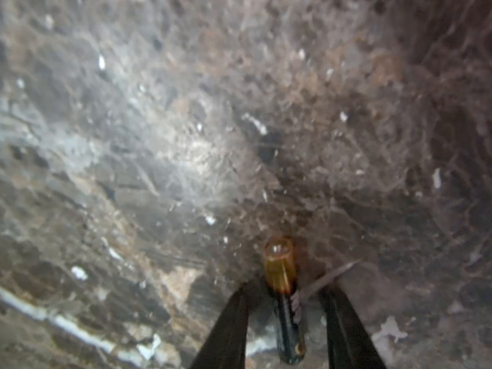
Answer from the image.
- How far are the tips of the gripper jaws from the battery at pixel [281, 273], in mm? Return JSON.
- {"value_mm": 17}
